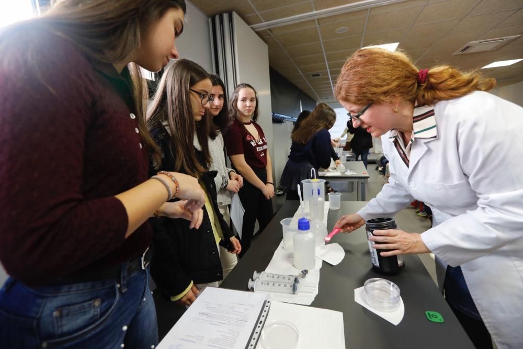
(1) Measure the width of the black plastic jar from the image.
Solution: ~0.079 m
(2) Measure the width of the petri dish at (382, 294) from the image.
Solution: ~0.089 m
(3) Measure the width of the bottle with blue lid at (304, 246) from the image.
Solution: ~0.056 m
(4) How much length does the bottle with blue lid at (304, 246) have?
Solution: ~0.132 m
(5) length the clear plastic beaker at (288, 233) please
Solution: ~0.100 m
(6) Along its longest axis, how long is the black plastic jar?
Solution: ~0.141 m
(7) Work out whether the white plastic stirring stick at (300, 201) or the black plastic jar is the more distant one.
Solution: the white plastic stirring stick
